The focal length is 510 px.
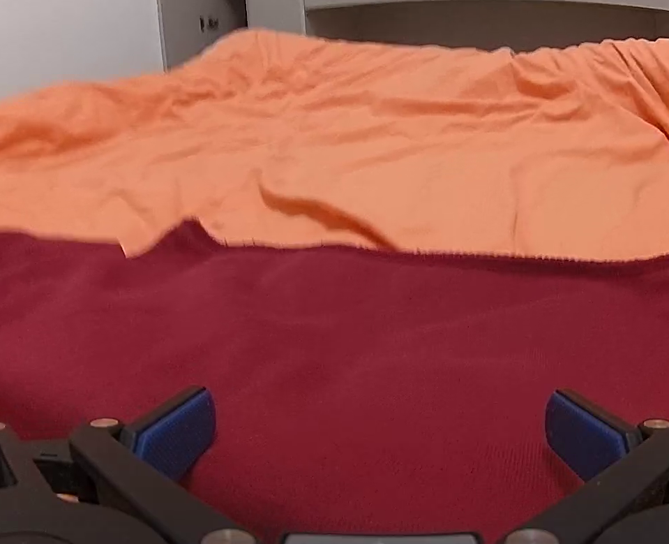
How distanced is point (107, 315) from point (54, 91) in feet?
2.707

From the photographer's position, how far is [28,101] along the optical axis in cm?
80.6

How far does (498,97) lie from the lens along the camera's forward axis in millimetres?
806

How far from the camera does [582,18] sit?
4.897 ft

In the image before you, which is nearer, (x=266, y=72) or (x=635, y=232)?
(x=635, y=232)

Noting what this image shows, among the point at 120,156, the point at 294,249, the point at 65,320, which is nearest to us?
the point at 65,320

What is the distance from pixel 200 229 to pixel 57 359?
8.17 inches

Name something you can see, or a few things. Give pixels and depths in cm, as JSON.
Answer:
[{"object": "garment", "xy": [341, 342], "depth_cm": 26.5}]

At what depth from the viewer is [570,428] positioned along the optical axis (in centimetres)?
11.4

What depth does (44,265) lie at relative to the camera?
11.45 inches

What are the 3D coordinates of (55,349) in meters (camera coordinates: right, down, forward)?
(-0.136, 0.037, 0.223)

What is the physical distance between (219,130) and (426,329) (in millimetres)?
715

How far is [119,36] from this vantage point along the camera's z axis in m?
1.747

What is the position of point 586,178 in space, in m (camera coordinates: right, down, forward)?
(0.276, -0.104, 0.515)

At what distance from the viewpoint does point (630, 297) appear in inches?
10.79

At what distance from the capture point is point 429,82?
2.994 feet

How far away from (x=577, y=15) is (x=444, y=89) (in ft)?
3.476

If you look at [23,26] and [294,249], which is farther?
[23,26]
